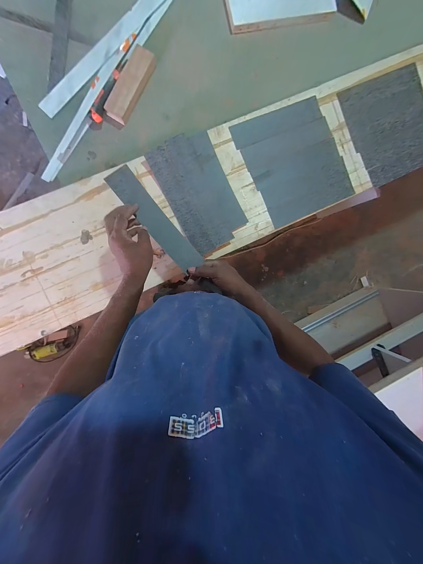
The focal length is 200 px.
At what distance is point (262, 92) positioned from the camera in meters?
0.56

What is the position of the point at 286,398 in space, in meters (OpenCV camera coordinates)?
(0.077, 0.120, 0.211)

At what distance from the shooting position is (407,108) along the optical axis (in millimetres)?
587

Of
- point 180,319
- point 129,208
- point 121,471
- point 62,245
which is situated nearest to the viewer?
point 121,471

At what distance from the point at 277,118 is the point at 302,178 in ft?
0.57

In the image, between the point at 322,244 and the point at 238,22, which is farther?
the point at 322,244

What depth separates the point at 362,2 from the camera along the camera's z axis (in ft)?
1.84

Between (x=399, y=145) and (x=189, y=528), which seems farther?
(x=399, y=145)

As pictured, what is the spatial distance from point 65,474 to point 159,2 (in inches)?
36.71

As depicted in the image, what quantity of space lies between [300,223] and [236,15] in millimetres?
1093

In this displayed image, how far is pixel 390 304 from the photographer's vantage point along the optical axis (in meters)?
1.29

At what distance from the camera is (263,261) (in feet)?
4.86

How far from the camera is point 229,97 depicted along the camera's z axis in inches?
21.90

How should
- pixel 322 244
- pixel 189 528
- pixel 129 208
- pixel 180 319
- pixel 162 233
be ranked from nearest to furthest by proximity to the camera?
pixel 189 528 < pixel 180 319 < pixel 129 208 < pixel 162 233 < pixel 322 244

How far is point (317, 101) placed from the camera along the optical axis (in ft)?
1.84

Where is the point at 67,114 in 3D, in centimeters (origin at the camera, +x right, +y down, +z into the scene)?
(-36.1, -42.0, 51.4)

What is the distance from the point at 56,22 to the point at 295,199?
2.416 ft

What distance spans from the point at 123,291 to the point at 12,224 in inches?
15.05

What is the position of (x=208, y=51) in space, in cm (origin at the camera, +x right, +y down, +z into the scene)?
(-0.8, -61.3, 54.3)

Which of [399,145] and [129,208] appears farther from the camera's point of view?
[399,145]

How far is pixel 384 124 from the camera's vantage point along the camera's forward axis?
0.58 m

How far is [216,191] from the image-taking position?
0.55 meters

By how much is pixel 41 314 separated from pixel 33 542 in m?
0.51
